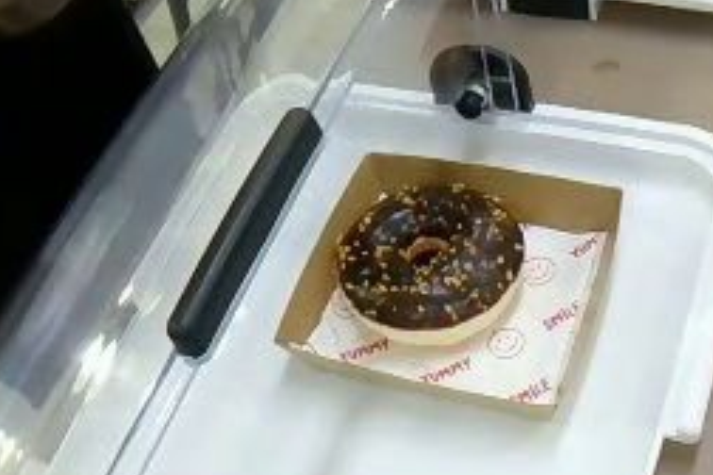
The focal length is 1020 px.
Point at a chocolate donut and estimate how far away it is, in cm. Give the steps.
Position in the image: (425, 264)
Edge pixels: (338, 264), (522, 264)
Apparent span = 522 − 338 = 184 px
Physical span ≈ 9.0 cm
Depth = focal length × physical span / apparent span = 1020 × 9.0 / 184 = 49.9 cm
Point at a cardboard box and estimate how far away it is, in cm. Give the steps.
Position in the image: (558, 204)
Edge pixels: (315, 245), (599, 308)
Apparent span = √((599 − 315)² + (308 − 245)²) = 291 px
Physical span ≈ 14.8 cm
Depth = focal length × physical span / apparent span = 1020 × 14.8 / 291 = 51.9 cm
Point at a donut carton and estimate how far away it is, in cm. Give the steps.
Position in the image: (522, 363)
Edge pixels: (315, 246), (600, 308)
Apparent span = √((600 − 315)² + (308 − 246)²) = 292 px
Physical span ≈ 14.7 cm
Depth = focal length × physical span / apparent span = 1020 × 14.7 / 292 = 51.3 cm
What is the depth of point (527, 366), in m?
0.478
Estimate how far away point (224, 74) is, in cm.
39.4
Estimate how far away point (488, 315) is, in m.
0.479
